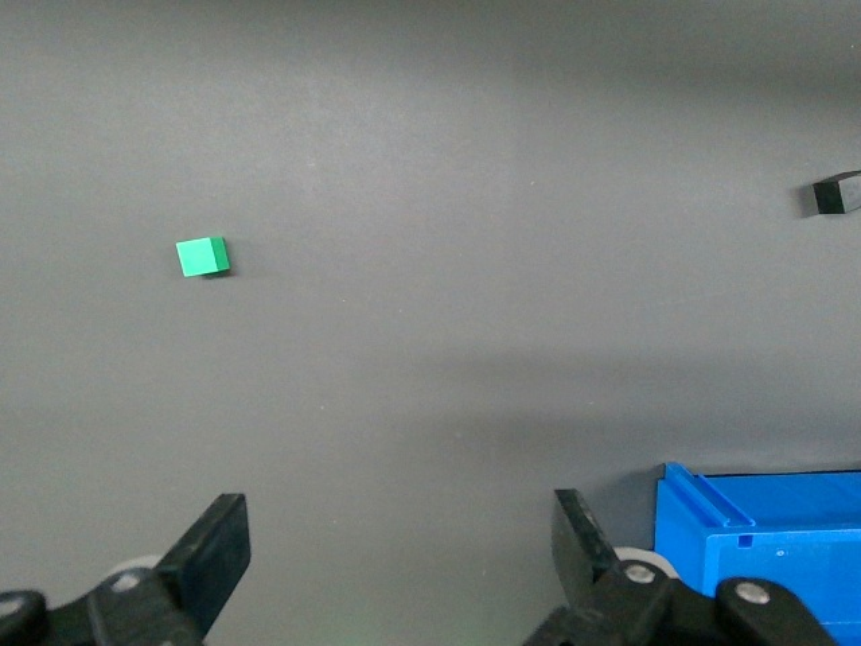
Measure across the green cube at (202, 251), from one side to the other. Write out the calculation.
Physical span ≈ 3.7 cm
Edge pixels: (200, 238), (206, 274)
Apparent span = √((206 - 200)² + (274 - 238)²) = 36 px
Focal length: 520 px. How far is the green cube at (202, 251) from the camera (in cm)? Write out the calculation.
Depth = focal length × physical span / apparent span = 520 × 3.7 / 36 = 53.4 cm
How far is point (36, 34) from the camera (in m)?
0.524
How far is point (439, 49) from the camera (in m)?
0.529
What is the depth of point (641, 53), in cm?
53.2
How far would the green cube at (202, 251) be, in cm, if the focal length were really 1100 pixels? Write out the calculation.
Depth = focal length × physical span / apparent span = 1100 × 3.7 / 36 = 113.1 cm
